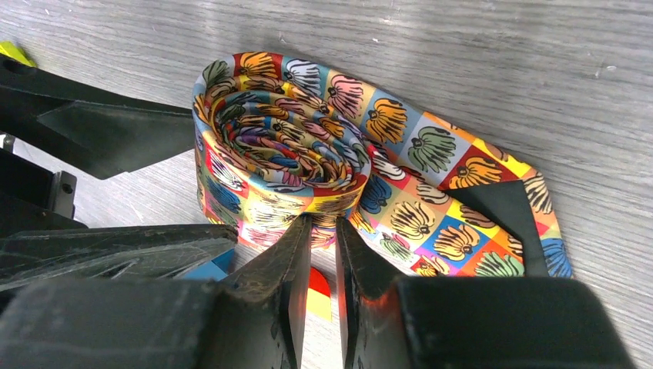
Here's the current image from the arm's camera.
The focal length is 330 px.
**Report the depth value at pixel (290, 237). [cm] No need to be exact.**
11 cm.

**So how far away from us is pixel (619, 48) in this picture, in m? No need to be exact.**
0.09 m.

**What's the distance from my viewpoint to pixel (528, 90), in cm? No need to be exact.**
11 cm.

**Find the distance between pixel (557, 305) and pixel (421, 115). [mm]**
105 mm.

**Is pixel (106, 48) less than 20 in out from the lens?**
Yes.

